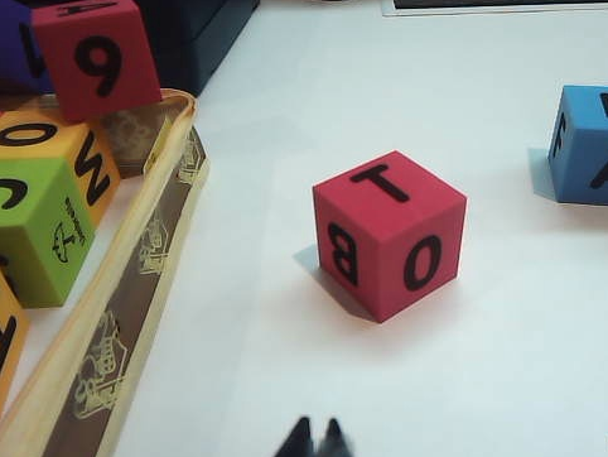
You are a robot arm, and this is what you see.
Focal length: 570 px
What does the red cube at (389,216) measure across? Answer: 76 mm
